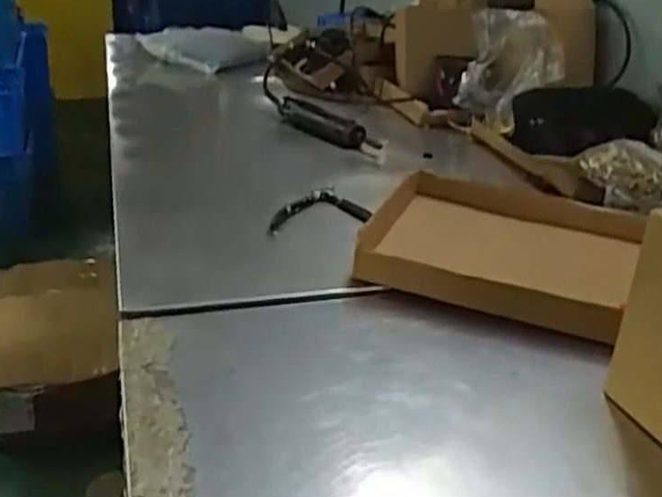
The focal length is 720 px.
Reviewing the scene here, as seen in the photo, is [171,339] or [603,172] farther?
[603,172]

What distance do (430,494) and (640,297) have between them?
19.8 cm

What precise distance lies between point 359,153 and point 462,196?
266 millimetres

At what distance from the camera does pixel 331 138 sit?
1.113m

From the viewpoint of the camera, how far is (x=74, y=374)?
5.241 feet

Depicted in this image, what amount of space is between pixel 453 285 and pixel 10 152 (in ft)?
7.183

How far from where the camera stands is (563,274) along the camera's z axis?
82.9cm

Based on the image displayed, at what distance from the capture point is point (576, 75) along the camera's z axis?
1177mm

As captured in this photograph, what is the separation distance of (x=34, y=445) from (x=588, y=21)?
4.593 ft

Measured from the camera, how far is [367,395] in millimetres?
537

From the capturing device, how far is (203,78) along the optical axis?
4.890 feet

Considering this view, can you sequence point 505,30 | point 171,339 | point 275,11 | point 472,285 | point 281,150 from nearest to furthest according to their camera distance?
point 171,339
point 472,285
point 505,30
point 281,150
point 275,11

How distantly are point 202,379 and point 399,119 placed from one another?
31.54 inches

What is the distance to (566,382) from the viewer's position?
0.567m

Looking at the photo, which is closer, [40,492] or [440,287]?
[440,287]

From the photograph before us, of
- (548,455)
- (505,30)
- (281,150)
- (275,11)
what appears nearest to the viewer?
(548,455)

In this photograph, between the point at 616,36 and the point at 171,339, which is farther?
the point at 616,36

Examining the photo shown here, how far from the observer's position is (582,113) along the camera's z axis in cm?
97.7

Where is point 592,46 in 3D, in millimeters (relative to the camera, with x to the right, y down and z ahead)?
(427, -329, 1172)

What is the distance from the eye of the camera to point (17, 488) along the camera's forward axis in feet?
5.071

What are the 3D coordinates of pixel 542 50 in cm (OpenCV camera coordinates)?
(33.8, -31.6, 114.5)

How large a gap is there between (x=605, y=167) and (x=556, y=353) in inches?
14.34

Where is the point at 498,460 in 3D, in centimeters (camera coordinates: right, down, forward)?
(10.9, 13.8, 47.3)
